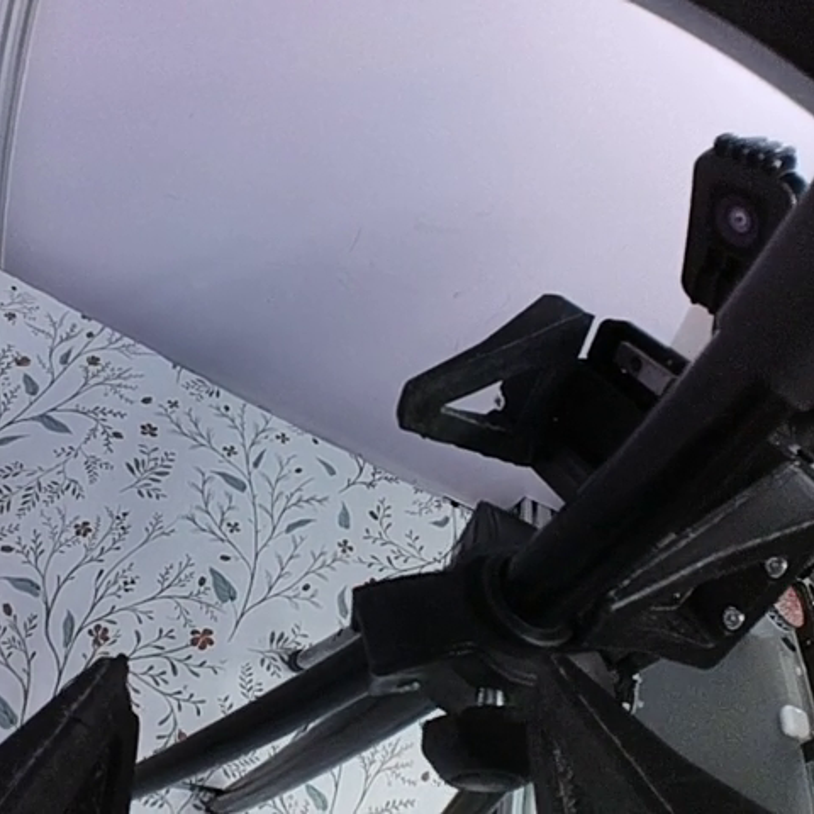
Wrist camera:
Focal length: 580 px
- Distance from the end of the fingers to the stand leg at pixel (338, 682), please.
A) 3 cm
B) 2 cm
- A) 3 cm
